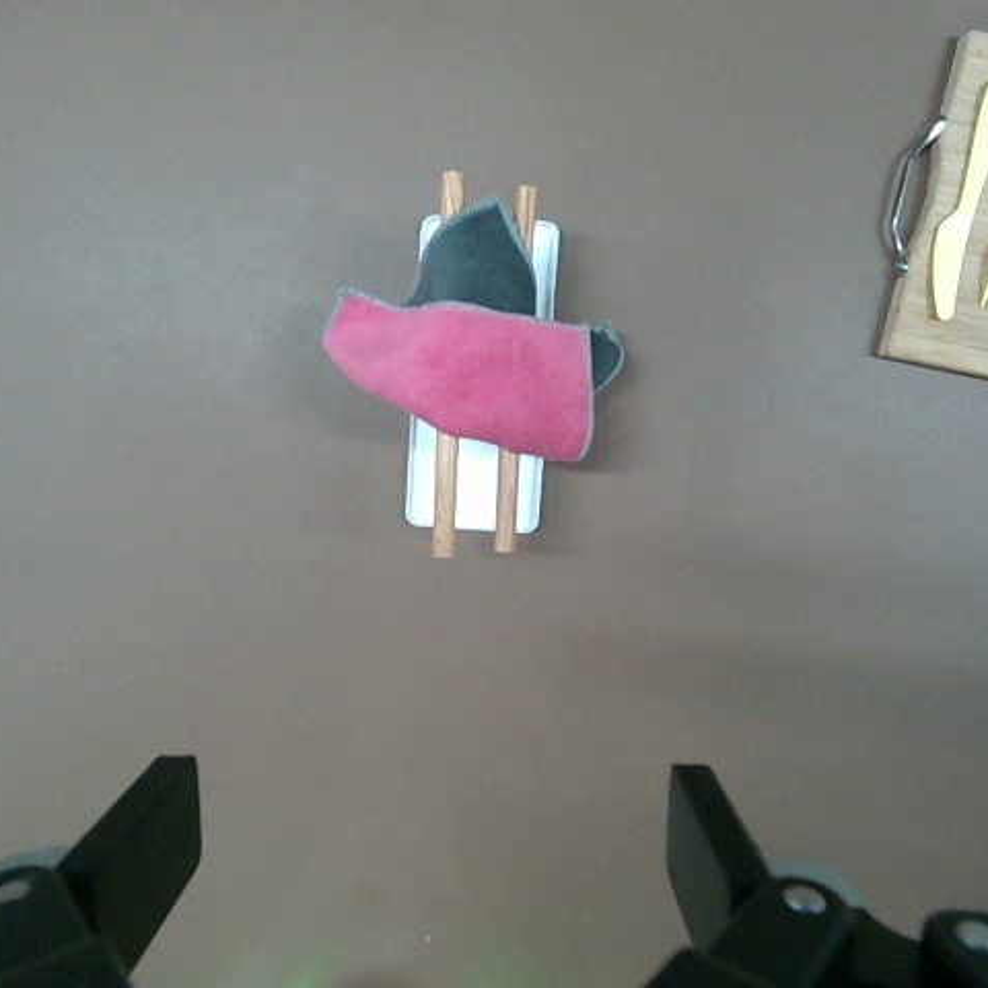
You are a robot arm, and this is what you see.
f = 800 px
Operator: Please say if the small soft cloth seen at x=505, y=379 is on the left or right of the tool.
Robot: right
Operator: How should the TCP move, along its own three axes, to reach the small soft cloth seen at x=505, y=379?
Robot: right by 0.9 in; up by 4.3 in; forward by 13.7 in
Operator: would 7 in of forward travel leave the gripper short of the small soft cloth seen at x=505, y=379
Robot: yes
